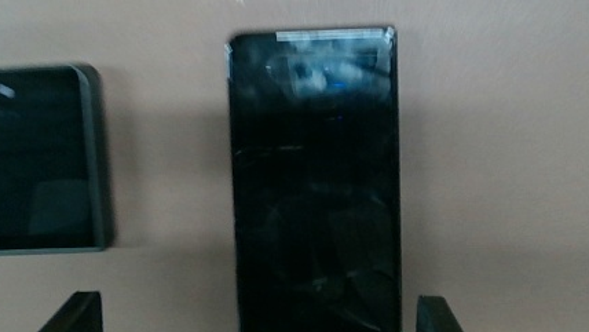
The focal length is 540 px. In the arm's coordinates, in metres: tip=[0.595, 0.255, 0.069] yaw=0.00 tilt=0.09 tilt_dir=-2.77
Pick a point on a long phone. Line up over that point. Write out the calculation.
Long phone: at (314, 210)
Where the gripper would land: (283, 234)
Gap right in the image: about 0.014 m
Gap up in the image: about 0.010 m
Image right, in the arm's axes = (cos(yaw), sin(yaw)) = (cos(0.00), sin(0.00)) = (1.000, 0.000)
Image up, in the arm's axes = (-sin(yaw), cos(yaw)) = (0.000, 1.000)
Move = gap right * image right + gap up * image up = 0.014 * (1.000, 0.000) + 0.010 * (0.000, 1.000) = (0.014, 0.010) m
Target = tip + move = (0.595, 0.255) + (0.014, 0.010) = (0.609, 0.265) m
Distance to move = sqrt(0.014^2 + 0.010^2) = 0.017 m
Lined up before the move (within 0.02 m)? 0.017 < 0.02, so yes
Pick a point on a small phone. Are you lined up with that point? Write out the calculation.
Small phone: at (22, 161)
Where the gripper would land: (283, 234)
Gap right in the image: about -0.114 m
Gap up in the image: about 0.030 m
Image right, in the arm's axes = (cos(yaw), sin(yaw)) = (cos(0.00), sin(0.00)) = (1.000, 0.000)
Image up, in the arm's axes = (-sin(yaw), cos(yaw)) = (0.000, 1.000)
Move = gap right * image right + gap up * image up = -0.114 * (1.000, 0.000) + 0.030 * (0.000, 1.000) = (-0.114, 0.030) m
Target = tip + move = (0.595, 0.255) + (-0.114, 0.030) = (0.481, 0.285) m
Distance to move = sqrt((-0.114)^2 + 0.030^2) = 0.118 m
Lined up (within 0.02 m)? 0.118 >= 0.02, so no
